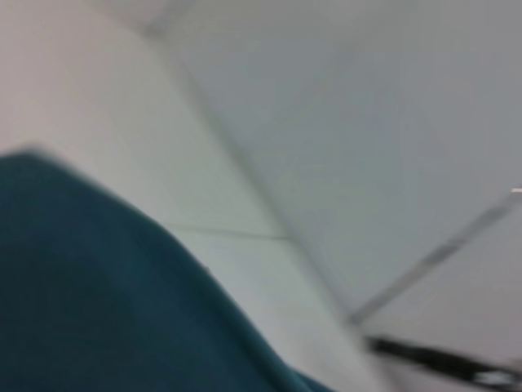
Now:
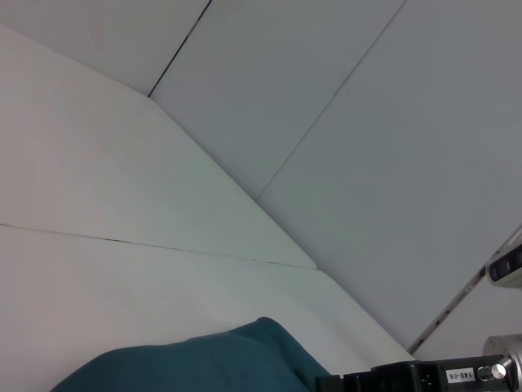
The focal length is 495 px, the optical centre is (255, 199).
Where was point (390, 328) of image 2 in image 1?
[338, 299]
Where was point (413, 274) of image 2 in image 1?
[367, 253]
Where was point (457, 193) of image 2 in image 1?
[419, 182]
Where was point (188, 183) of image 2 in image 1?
[161, 143]
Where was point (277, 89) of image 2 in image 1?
[263, 49]
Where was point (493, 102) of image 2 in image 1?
[468, 98]
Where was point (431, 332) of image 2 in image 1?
[374, 307]
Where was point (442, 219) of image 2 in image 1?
[401, 205]
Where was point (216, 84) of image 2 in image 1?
[201, 33]
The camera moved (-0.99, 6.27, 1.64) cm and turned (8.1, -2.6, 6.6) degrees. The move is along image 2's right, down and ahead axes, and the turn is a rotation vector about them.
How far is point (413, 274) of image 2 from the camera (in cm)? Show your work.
In image 1: (367, 253)
Lens distortion: small
Without the rotation = (367, 253) rotated by (-8.1, 2.6, -6.6) degrees = (404, 311)
Parallax in y = 311 - 274 = 37 px
Pixels from centre = 311 - 199 = 112 px
Depth = (focal length * move down - pixels from centre * move ahead) / parallax = (495 * 6.27 - 112 * 1.64) / 37 = (3103.65 - 183.68) / 37 = 2919.97 / 37 = 78.9 cm
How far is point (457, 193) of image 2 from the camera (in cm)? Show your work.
In image 1: (419, 182)
Lens distortion: small
Without the rotation = (419, 182) rotated by (-8.1, 2.6, -6.6) degrees = (446, 232)
Parallax in y = 232 - 193 = 39 px
Pixels from centre = 232 - 199 = 33 px
Depth = (focal length * move down - pixels from centre * move ahead) / parallax = (495 * 6.27 - 33 * 1.64) / 39 = (3103.65 - 54.12) / 39 = 3049.53 / 39 = 78.2 cm
